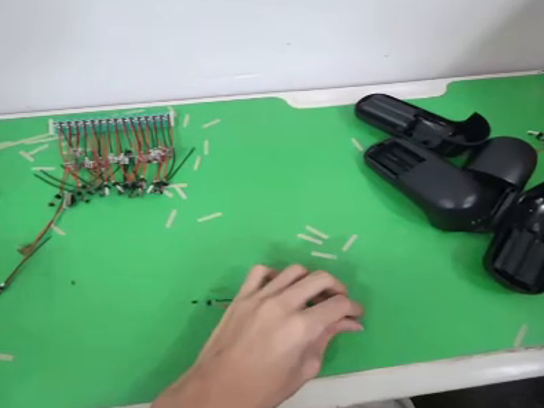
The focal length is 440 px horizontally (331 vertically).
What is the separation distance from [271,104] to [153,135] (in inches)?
5.49

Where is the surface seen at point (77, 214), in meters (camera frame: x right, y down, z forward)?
(-0.180, 0.011, 0.415)

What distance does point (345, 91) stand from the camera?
1.586 feet

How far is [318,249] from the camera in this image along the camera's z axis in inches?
15.49

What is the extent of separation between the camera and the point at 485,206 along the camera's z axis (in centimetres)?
39.3

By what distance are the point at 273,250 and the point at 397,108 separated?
0.769ft

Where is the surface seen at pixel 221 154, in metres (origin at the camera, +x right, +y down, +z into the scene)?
(-0.052, -0.070, 0.448)

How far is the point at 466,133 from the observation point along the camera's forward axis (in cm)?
43.3

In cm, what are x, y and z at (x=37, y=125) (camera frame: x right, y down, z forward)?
(-25.3, -11.4, 46.7)

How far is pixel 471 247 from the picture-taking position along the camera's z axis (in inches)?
15.70

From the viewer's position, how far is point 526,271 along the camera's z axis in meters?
0.350

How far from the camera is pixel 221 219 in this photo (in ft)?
1.354

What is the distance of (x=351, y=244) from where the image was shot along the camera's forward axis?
39.3 cm

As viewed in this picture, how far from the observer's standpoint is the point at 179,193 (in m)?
0.423
